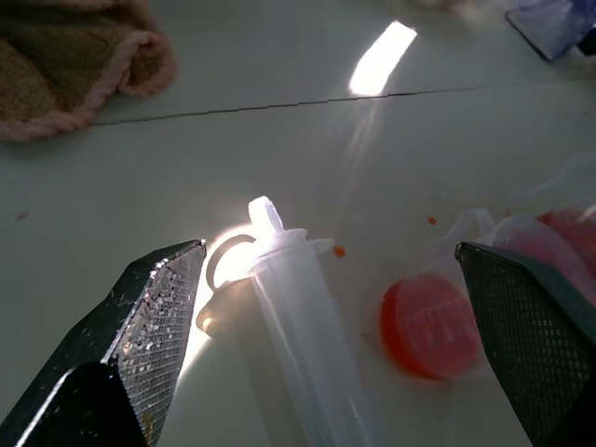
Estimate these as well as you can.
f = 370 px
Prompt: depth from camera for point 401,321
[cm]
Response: Its depth is about 20.6 centimeters.

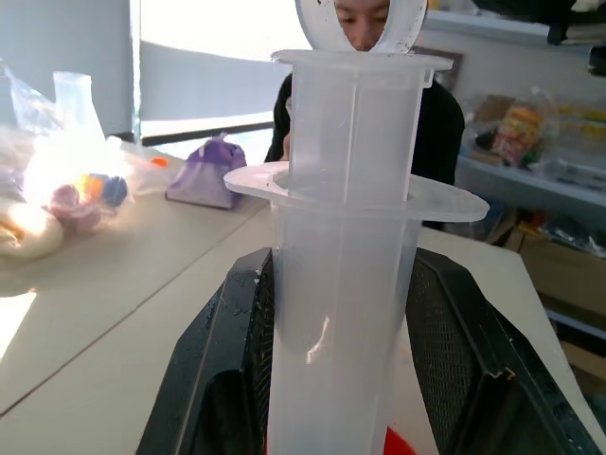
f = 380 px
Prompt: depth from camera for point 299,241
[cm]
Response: Its depth is about 8.7 centimeters.

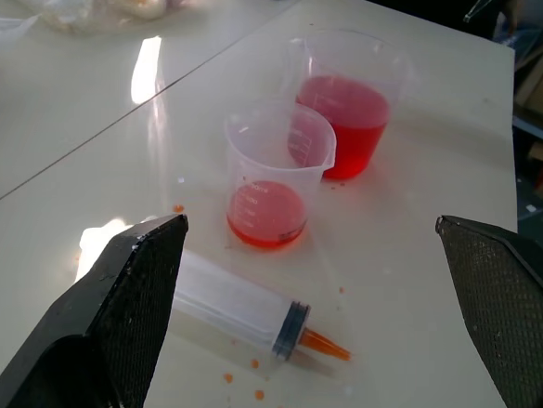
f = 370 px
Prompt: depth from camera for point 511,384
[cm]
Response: Its depth is about 6.9 centimeters.

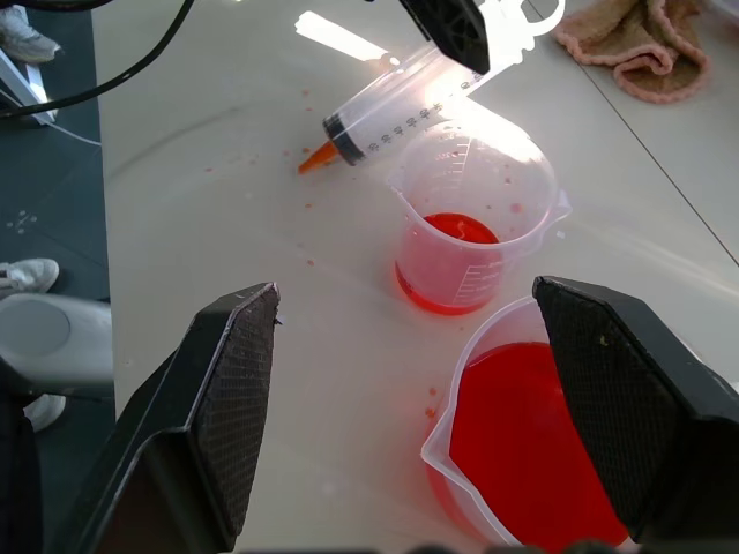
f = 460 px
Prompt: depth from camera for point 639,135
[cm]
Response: Its depth is about 34.8 centimeters.

